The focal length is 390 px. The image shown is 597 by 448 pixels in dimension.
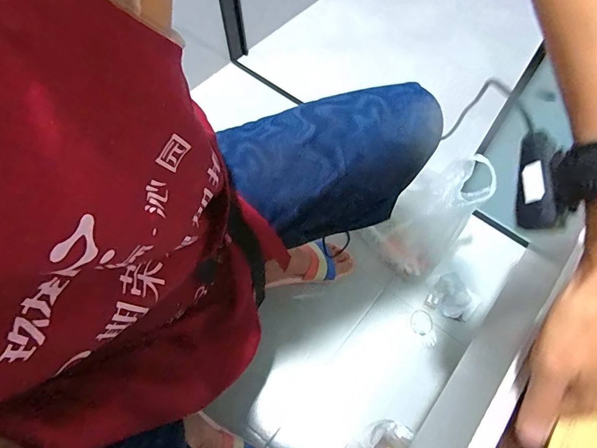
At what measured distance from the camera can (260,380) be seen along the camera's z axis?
0.807 m

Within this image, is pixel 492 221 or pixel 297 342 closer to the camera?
pixel 297 342

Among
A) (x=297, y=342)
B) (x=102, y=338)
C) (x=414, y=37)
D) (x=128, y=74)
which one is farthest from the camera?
(x=414, y=37)

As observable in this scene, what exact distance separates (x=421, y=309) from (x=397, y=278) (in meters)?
0.087

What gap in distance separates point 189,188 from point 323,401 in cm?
64.5

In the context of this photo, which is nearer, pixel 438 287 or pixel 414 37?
pixel 438 287

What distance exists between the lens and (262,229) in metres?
0.571

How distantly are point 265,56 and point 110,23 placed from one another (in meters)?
1.256

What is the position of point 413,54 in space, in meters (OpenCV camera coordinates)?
(0.430, -0.635, 1.432)

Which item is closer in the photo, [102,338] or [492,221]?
[102,338]

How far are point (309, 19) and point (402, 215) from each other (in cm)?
92.9

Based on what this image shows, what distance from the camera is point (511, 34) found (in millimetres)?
1381

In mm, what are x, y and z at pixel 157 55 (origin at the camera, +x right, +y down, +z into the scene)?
(-72, -87, 206)

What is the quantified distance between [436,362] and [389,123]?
1.788 ft

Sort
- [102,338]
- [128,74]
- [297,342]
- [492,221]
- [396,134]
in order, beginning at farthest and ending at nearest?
[492,221], [297,342], [396,134], [102,338], [128,74]

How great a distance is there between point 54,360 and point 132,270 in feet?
0.268

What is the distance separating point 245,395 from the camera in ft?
2.601

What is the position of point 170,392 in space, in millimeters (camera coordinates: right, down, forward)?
(-143, 189, 447)

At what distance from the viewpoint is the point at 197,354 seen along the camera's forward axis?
0.497 metres

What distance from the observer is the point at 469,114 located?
27.25 inches

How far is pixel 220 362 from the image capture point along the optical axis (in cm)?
52.5

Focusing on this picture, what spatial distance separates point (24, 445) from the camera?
323 millimetres

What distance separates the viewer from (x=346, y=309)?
0.891m
